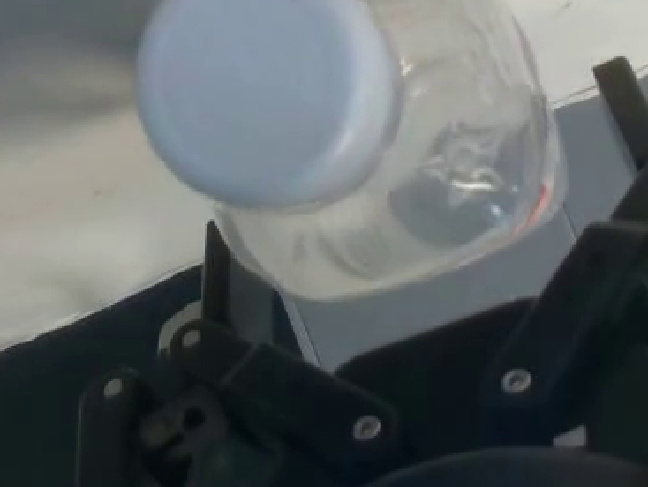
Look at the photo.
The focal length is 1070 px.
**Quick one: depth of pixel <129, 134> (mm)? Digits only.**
290

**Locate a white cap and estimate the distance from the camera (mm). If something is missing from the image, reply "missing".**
<265, 80>, 135 mm

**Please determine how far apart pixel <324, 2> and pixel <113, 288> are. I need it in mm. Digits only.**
599

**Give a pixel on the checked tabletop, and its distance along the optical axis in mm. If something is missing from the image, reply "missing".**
missing

